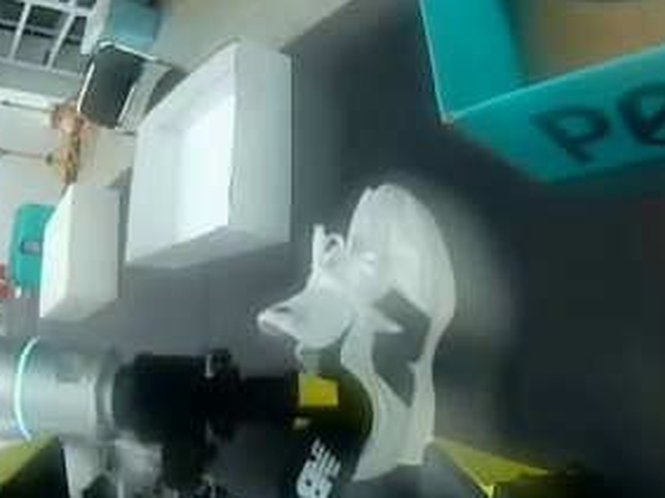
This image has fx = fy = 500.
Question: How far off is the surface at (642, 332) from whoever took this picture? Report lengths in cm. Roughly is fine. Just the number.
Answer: 33

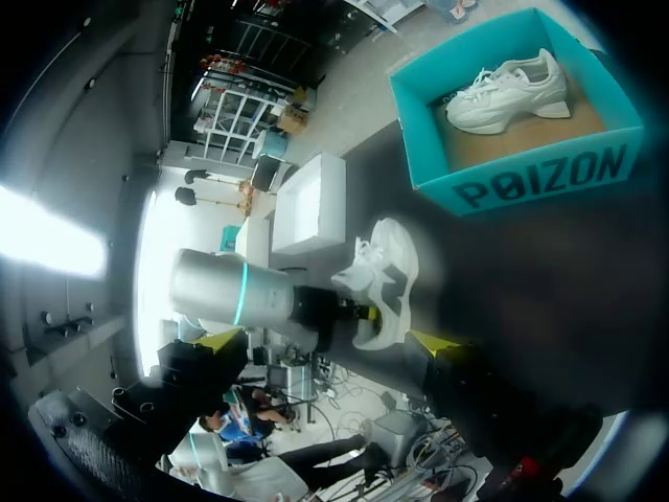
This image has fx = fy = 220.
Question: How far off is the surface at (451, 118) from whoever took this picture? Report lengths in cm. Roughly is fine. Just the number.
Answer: 33

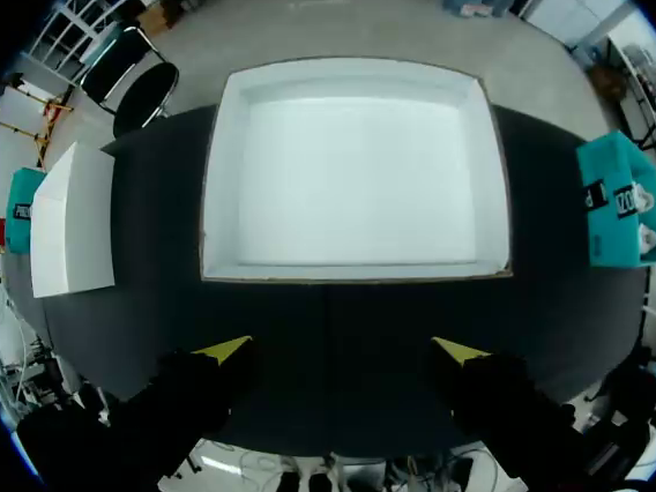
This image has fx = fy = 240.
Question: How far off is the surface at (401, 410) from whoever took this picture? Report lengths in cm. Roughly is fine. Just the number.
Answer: 34

